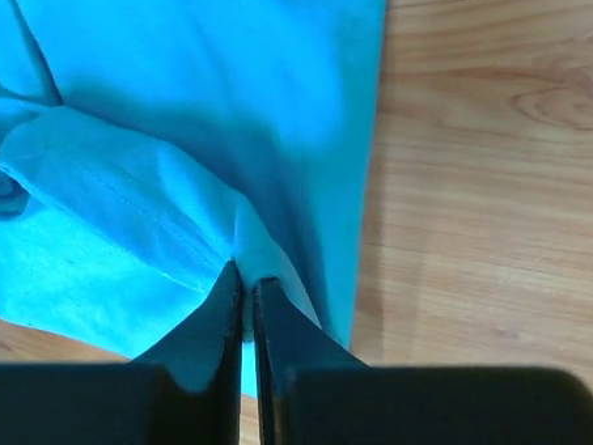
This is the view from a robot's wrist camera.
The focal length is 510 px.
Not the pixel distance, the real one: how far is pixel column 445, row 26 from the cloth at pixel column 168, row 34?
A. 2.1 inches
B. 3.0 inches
B
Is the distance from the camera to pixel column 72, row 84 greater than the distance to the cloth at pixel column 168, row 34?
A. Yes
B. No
A
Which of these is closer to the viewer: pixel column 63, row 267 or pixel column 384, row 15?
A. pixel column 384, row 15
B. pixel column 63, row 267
A
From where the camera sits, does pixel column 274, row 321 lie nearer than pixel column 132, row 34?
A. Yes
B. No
A
